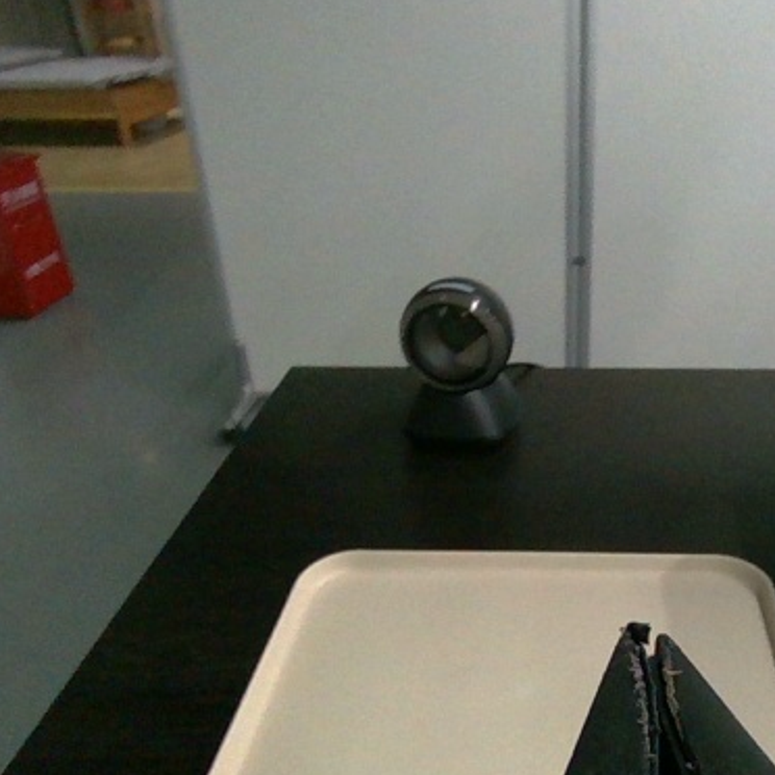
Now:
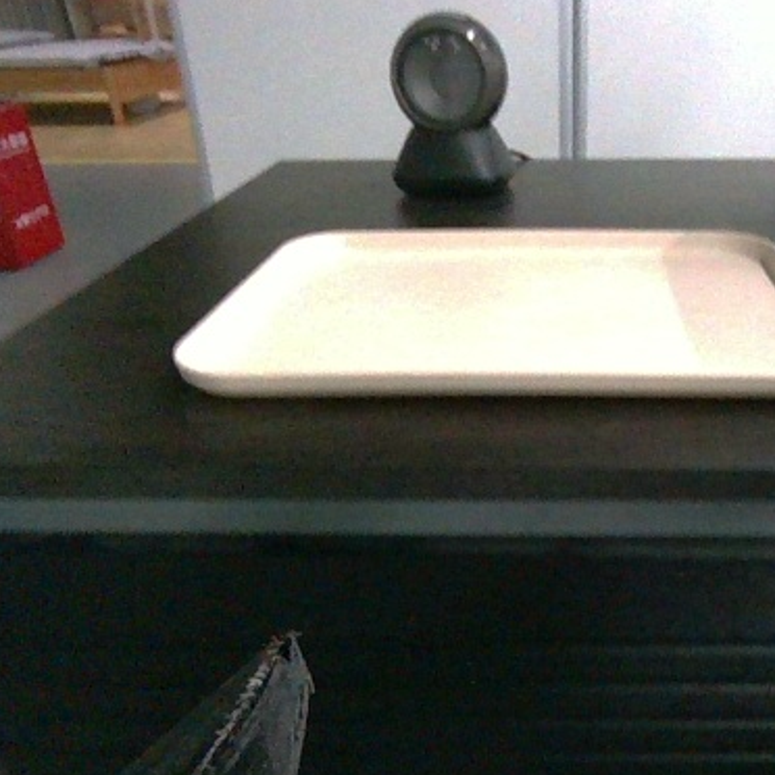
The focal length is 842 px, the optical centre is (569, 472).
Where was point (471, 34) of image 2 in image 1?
[476, 305]
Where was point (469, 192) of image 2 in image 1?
[478, 450]
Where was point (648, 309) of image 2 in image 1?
hidden
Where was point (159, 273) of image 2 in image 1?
[178, 598]
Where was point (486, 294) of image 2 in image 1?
[492, 650]
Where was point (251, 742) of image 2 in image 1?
on the gripper
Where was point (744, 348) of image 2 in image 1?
hidden
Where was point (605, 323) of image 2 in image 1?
hidden
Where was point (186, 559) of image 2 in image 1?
out of view
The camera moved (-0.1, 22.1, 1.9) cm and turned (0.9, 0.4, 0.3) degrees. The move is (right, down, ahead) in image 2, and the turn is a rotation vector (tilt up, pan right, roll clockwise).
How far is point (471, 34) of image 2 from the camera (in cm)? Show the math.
In image 1: (476, 305)
Lens distortion: small
With the camera's turn undone = (476, 305) rotated by (-0.9, -0.4, -0.3) degrees = (469, 319)
Disparity in y = 319 − 34 = 285 px
Pixels from centre = 319 − 472 = -153 px
Depth = (focal length × move down − pixels from centre × move ahead) ÷ disparity = (842 × 22.1 − (-153) × 1.9) ÷ 285 = (18608.2 − (-290.7)) ÷ 285 = 18898.9 ÷ 285 = 66.3 cm
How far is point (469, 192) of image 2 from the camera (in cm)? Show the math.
In image 1: (478, 450)
Lens distortion: small
With the camera's turn undone = (478, 450) rotated by (-0.9, -0.4, -0.3) degrees = (472, 464)
Disparity in y = 464 − 192 = 272 px
Pixels from centre = 464 − 472 = -8 px
Depth = (focal length × move down − pixels from centre × move ahead) ÷ disparity = (842 × 22.1 − (-8) × 1.9) ÷ 272 = (18608.2 − (-15.2)) ÷ 272 = 18623.4 ÷ 272 = 68.5 cm
